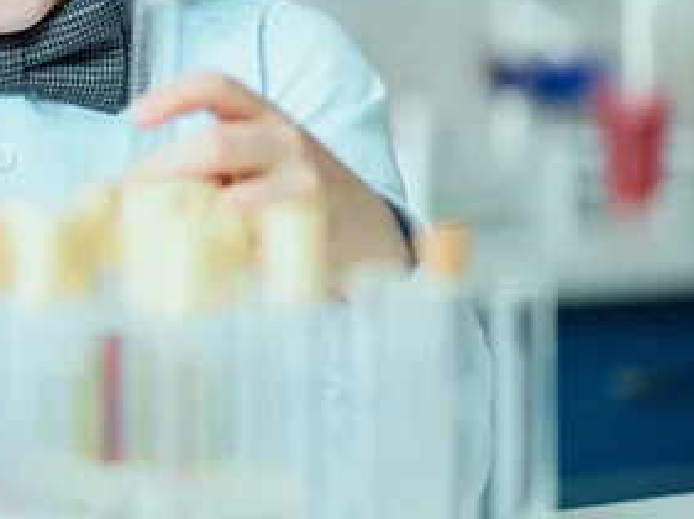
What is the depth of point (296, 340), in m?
1.00
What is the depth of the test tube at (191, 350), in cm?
98.6
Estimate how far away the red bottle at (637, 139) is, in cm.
282.5
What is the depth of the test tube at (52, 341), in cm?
98.9
